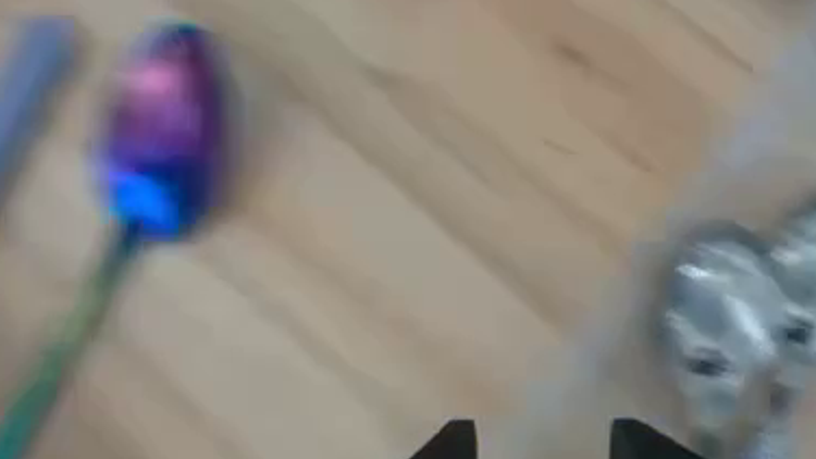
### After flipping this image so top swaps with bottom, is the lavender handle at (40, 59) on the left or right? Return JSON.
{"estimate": "left"}

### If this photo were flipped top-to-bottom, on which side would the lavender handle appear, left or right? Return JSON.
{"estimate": "left"}

